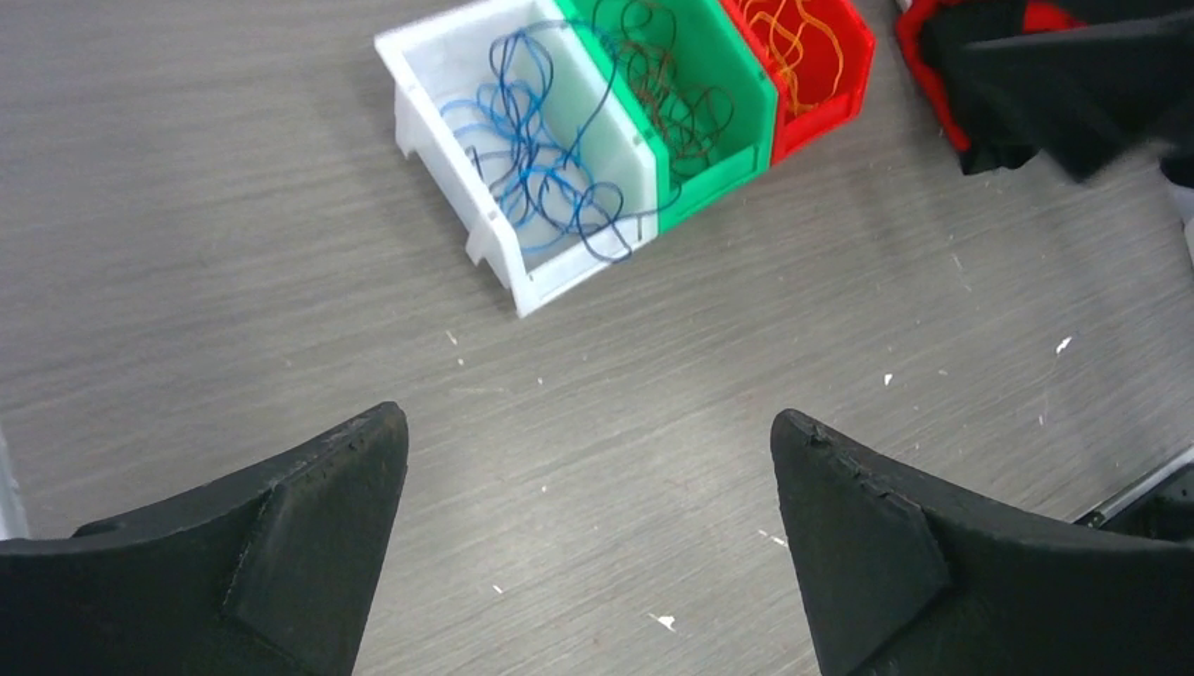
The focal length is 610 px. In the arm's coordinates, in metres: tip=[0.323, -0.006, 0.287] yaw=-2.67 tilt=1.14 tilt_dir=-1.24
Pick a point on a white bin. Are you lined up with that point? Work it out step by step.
White bin: pixel (432, 49)
Spot straight below the gripper: (468, 464)
Offset right in the image ≈ -0.044 m
Offset up in the image ≈ 0.246 m
Image right, in the arm's axes = (cos(yaw), sin(yaw)) = (cos(-2.67), sin(-2.67)) = (-0.891, -0.454)
Image up, in the arm's axes = (-sin(yaw), cos(yaw)) = (0.454, -0.891)
Move = offset right × image right + offset up × image up = -0.044 × (-0.891, -0.454) + 0.246 × (0.454, -0.891) = (0.151, -0.199) m
Target = tip + move = (0.323, -0.006) + (0.151, -0.199) = (0.474, -0.205) m
Length of the move = √(0.151² + (-0.199)²) = 0.250 m
Lined up (within 0.02 m)? 0.250 ≥ 0.02, so no
